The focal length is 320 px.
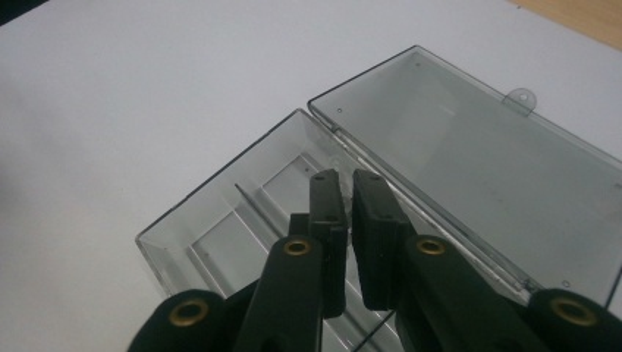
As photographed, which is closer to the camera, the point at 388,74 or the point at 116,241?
the point at 116,241

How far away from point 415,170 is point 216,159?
5.82 inches

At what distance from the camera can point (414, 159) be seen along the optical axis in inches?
8.78

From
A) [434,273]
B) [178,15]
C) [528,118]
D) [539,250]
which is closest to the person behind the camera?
[434,273]

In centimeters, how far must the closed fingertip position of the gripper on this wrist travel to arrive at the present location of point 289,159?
12.1

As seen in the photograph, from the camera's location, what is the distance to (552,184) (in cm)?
20.2

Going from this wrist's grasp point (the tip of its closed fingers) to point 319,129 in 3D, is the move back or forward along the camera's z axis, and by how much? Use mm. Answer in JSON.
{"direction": "forward", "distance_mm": 83}

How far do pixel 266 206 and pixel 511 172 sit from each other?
0.543 feet

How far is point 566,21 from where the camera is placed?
10.55 inches

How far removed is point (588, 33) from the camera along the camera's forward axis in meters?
0.255

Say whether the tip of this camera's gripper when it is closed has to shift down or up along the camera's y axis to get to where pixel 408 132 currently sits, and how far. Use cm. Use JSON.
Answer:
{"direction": "up", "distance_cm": 3.8}

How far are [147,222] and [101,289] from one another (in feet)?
0.168

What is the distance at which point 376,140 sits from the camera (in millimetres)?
234

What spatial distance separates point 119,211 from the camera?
237 millimetres

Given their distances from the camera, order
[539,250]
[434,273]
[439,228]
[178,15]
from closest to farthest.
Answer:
[434,273] < [439,228] < [539,250] < [178,15]

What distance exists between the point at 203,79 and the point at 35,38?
0.219 meters

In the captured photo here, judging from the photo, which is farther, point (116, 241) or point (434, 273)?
point (116, 241)

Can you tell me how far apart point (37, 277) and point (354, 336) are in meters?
0.221

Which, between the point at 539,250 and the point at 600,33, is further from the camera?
the point at 600,33

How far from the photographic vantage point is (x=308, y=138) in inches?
8.96

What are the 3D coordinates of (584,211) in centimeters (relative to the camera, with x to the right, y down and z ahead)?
(16.7, 2.2, 19.3)

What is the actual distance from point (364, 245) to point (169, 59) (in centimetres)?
30.0

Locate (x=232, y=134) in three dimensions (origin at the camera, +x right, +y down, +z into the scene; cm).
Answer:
(-6.2, -3.3, 25.5)

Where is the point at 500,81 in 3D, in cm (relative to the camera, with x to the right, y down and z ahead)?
(14.6, -7.2, 24.2)

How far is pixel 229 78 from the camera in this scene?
0.282m

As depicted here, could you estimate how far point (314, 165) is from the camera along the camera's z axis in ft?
0.756

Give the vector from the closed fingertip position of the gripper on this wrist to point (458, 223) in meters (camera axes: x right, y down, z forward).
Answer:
(0.072, 0.020, 0.062)
